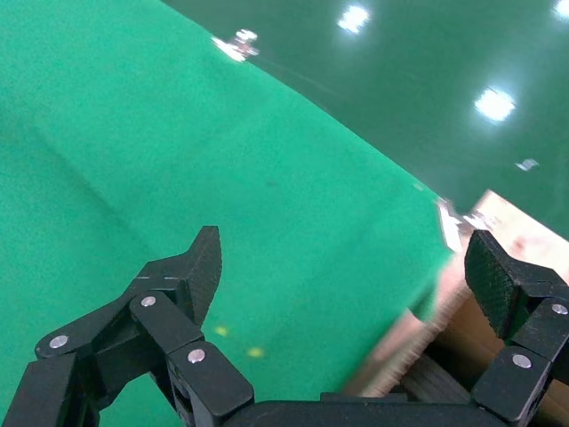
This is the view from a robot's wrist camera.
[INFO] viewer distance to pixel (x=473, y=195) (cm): 51.0
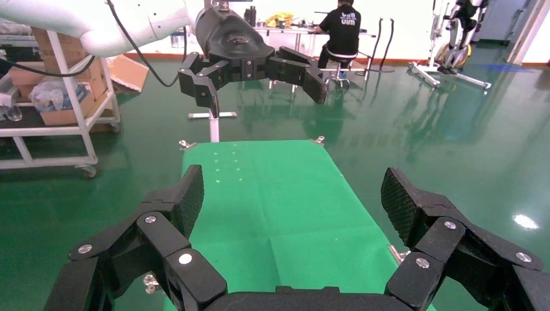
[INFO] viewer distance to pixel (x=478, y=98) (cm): 370.6
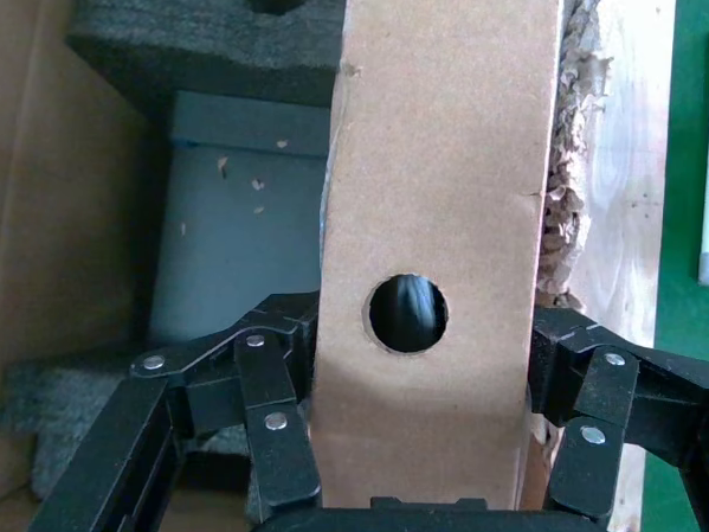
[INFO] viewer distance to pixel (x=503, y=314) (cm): 12.0
